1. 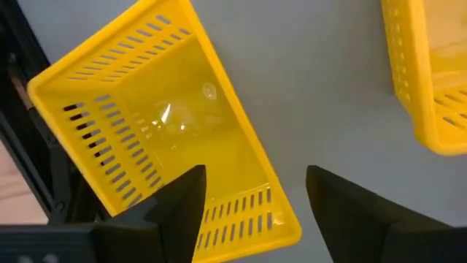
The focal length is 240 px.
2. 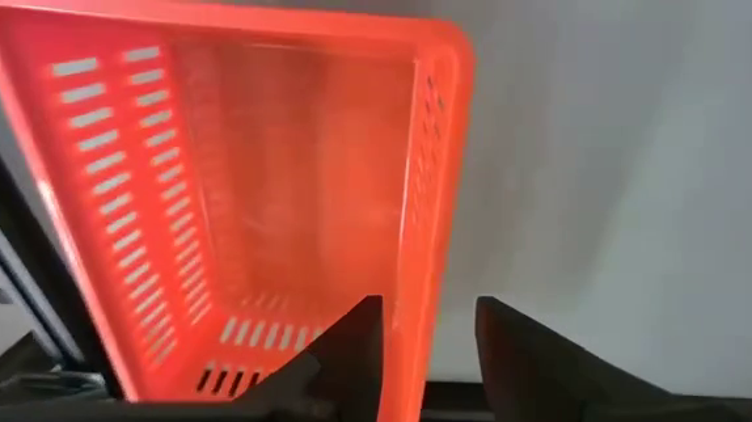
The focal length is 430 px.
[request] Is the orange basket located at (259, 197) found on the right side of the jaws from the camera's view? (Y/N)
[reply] N
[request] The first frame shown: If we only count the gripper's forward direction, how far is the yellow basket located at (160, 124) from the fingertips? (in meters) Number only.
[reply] 0.13
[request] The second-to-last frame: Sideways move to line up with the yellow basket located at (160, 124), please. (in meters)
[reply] 0.09 to the left
